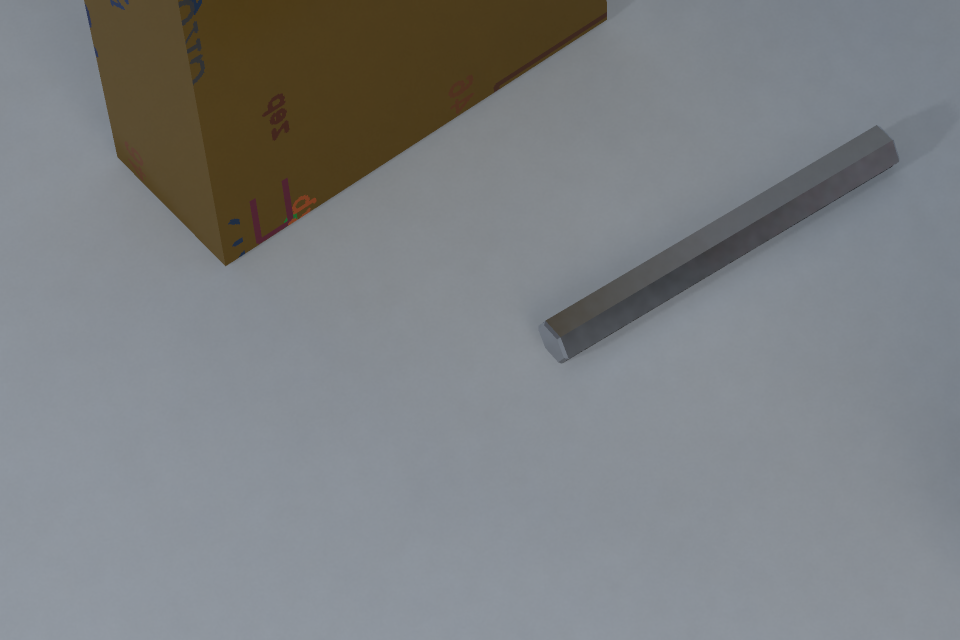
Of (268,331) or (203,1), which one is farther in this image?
(268,331)

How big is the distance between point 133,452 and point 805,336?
126 millimetres

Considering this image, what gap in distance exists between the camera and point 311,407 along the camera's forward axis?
2.004ft

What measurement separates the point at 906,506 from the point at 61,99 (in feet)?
0.62

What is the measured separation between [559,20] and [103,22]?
95 millimetres

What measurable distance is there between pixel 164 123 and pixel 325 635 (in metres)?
0.10

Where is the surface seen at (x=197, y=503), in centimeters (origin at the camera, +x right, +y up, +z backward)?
(-5.1, -3.3, -59.9)

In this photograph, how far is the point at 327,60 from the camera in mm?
610

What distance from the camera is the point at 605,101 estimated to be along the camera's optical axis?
65.2 centimetres

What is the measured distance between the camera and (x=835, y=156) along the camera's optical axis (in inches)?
24.80

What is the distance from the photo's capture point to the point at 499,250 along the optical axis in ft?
2.07

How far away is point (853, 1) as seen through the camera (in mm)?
665

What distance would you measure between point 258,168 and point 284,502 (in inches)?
2.54

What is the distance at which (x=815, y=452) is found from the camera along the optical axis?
59.9 centimetres

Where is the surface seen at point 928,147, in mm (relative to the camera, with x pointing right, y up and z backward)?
(87, 33, -641)

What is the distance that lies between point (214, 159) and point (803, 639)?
5.47 inches

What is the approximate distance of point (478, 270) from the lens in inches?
24.73

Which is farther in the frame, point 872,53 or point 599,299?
point 872,53

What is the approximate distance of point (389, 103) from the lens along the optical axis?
632 mm

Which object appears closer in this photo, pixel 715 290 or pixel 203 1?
pixel 203 1

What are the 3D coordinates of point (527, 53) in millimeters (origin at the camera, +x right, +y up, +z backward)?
(9, 53, -653)
